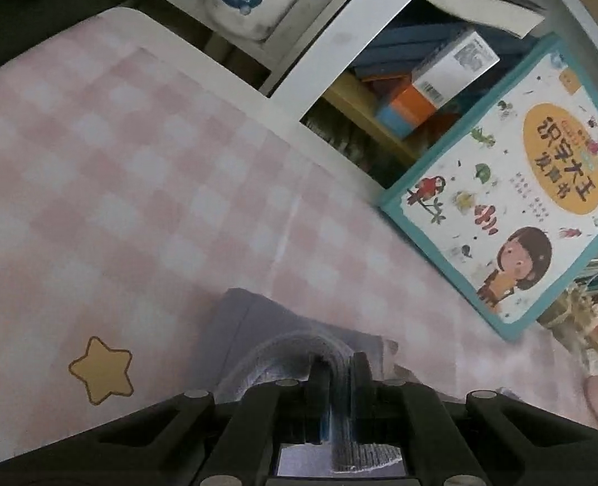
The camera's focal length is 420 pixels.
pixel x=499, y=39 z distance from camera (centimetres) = 37.3
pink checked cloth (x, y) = x=121, y=190
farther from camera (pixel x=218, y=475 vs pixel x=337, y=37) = pixel x=337, y=37
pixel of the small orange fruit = can't see any small orange fruit
